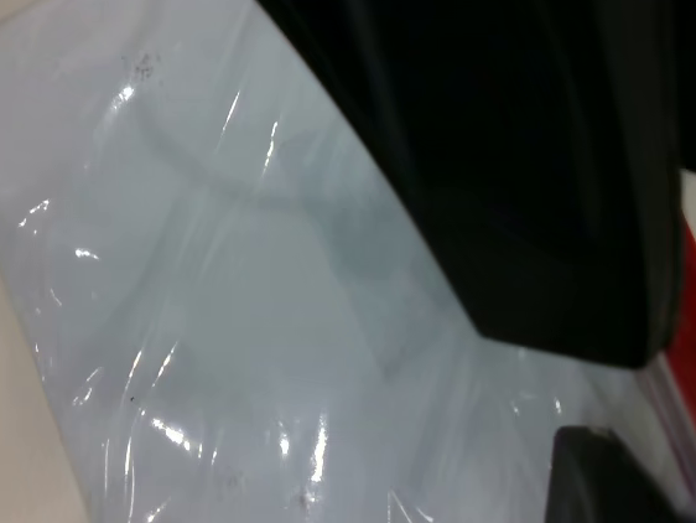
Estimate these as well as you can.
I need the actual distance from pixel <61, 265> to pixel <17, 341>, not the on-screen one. About 0.03 m.
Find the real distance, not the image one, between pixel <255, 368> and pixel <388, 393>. About 0.05 m.
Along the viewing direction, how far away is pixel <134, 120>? About 0.30 m.
